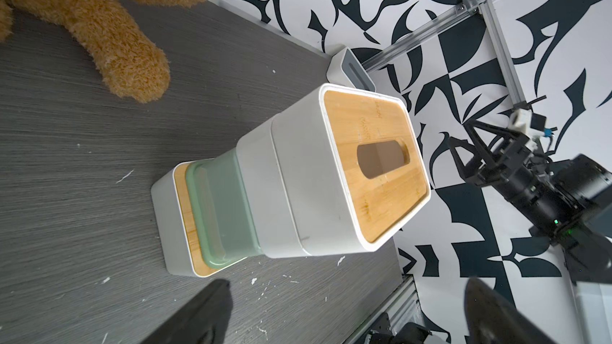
Centering the tool tip on the bamboo-lidded box @ (319,185) calls for a sideways translation of 1.7 cm left.
The axial distance from the jaws to the bamboo-lidded box @ (319,185) is 9.0 cm.
